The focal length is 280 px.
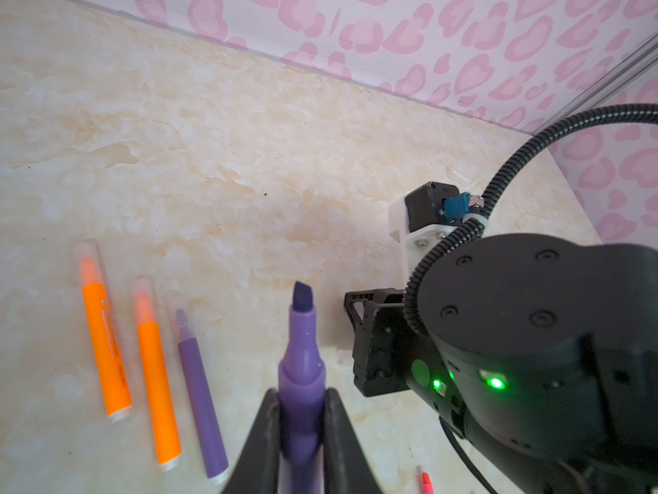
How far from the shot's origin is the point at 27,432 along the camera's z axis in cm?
16.3

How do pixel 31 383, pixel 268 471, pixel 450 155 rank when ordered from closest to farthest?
pixel 268 471
pixel 31 383
pixel 450 155

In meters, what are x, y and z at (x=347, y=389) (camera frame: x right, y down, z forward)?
(0.016, 0.127, 0.268)

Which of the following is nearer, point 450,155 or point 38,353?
point 38,353

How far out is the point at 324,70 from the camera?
1.607 feet

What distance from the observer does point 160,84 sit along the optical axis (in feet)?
1.063

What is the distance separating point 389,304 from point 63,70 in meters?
0.411

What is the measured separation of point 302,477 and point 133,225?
25.3 centimetres

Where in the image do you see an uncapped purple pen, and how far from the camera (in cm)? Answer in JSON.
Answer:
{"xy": [302, 342], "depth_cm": 7.7}

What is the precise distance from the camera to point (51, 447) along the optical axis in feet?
0.542

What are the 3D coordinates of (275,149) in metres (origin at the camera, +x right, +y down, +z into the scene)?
(-0.072, -0.120, 0.357)

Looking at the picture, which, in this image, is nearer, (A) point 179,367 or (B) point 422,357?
(B) point 422,357

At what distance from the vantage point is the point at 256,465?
0.201 ft

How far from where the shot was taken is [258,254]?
11.25 inches

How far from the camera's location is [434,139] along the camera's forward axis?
52.4cm

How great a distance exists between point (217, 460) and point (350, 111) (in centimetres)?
45.7

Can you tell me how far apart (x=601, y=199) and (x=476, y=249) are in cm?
75.4

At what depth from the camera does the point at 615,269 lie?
95mm
